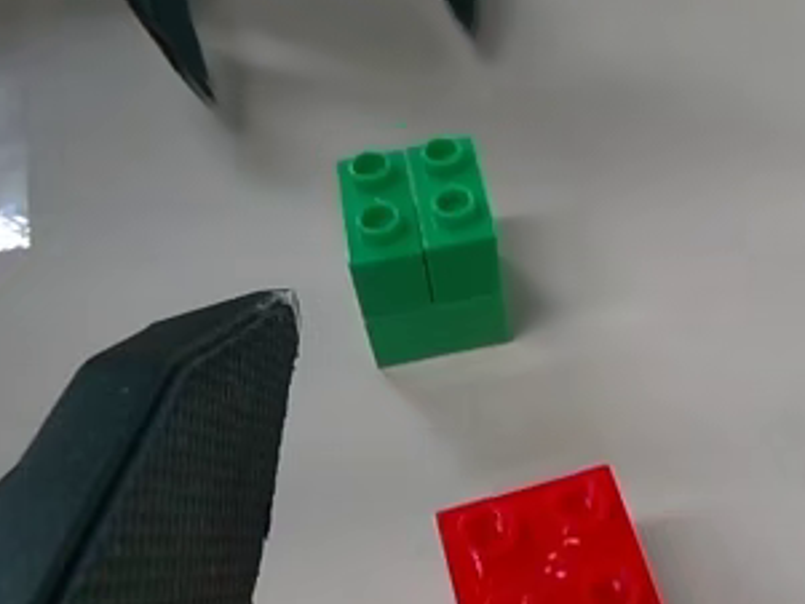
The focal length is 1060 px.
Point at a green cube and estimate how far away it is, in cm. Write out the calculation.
Position in the image: (455, 220)
Opposite edges: (443, 137), (469, 298)
Size in the image = √((469 − 443)² + (298 − 137)²) = 163 px
Physical size ≈ 3.5 cm
Distance = focal length × physical size / size in the image = 1060 × 3.5 / 163 = 22.8 cm
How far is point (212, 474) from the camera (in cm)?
7.8
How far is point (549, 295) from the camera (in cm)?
24.9
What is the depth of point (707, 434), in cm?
22.3
